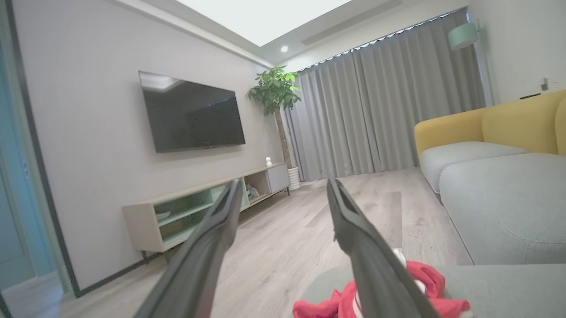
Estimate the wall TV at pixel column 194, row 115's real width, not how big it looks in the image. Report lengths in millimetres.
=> about 720 millimetres
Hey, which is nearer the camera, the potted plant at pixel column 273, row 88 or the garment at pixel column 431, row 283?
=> the garment
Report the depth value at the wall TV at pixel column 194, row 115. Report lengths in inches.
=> about 87.9 inches
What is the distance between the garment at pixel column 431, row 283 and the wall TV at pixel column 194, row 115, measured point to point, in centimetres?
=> about 234.8 centimetres
